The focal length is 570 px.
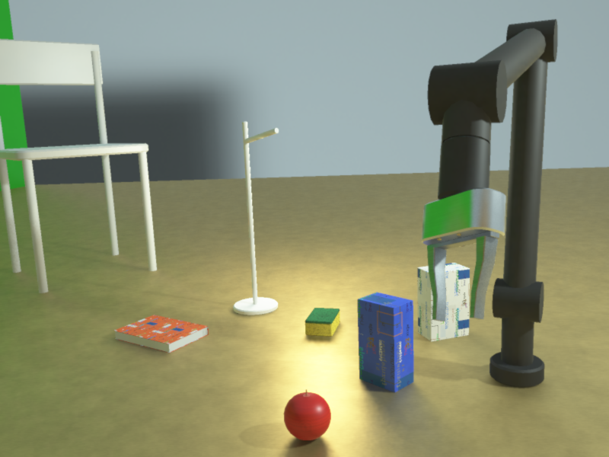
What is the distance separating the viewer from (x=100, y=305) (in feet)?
5.63

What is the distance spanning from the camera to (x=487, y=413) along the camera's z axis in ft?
3.26

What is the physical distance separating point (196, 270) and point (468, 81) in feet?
5.08

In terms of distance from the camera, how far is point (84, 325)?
1538 millimetres

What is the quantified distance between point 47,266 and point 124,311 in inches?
30.55

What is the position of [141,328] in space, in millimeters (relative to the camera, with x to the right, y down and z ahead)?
(-404, 249, 1429)

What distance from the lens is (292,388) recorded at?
3.670 feet

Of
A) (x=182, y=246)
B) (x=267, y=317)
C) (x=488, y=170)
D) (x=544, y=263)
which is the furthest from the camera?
(x=182, y=246)

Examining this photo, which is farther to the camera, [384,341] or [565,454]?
[384,341]

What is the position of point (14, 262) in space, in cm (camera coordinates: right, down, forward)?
(-108.9, 12.7, 216.0)

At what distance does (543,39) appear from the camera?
103.9 cm

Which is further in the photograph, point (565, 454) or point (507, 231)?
point (507, 231)

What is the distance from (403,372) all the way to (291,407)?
0.27 metres

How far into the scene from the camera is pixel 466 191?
0.66 meters

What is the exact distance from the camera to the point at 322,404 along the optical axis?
3.032 feet

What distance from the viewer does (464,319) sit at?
1343 mm

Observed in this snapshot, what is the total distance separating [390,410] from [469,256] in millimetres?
1213

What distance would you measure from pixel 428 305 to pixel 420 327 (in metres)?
0.08

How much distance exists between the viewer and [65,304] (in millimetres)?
1737

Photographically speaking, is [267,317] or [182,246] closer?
[267,317]

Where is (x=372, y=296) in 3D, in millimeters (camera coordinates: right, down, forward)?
(134, 134, 1128)

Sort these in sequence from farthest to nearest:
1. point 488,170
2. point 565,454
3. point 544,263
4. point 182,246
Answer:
point 182,246
point 544,263
point 565,454
point 488,170

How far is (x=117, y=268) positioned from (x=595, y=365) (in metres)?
1.64
